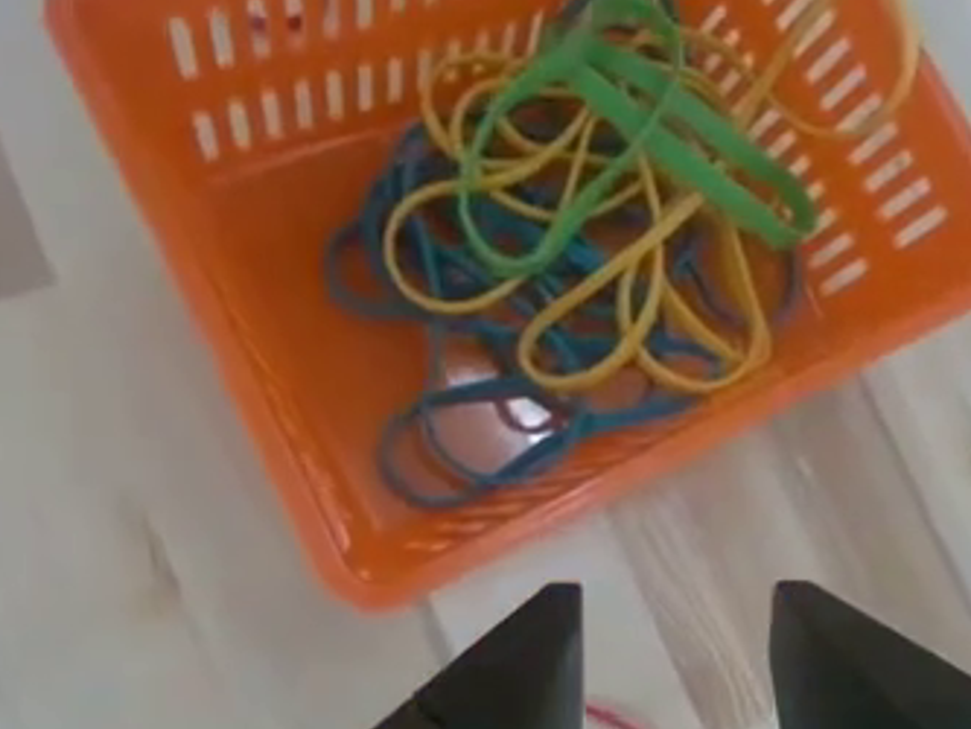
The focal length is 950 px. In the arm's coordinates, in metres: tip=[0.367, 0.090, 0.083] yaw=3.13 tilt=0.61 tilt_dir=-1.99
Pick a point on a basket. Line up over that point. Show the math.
Basket: at (252, 39)
Where the gripper would land: (515, 628)
Gap right in the picture ≈ -0.060 m
Gap up in the picture ≈ 0.110 m
Picture right, in the arm's axes = (cos(yaw), sin(yaw)) = (cos(3.13), sin(3.13)) = (-1.000, 0.012)
Picture up, in the arm's axes = (-sin(yaw), cos(yaw)) = (-0.012, -1.000)
Move = gap right × picture right + gap up × picture up = -0.060 × (-1.000, 0.012) + 0.110 × (-0.012, -1.000) = (0.059, -0.111) m
Goal = tip + move = (0.367, 0.090) + (0.059, -0.111) = (0.426, -0.021) m
Length of the move = √(0.059² + (-0.111)²) = 0.126 m
Already lined up (within 0.02 m)? 0.126 ≥ 0.02, so no
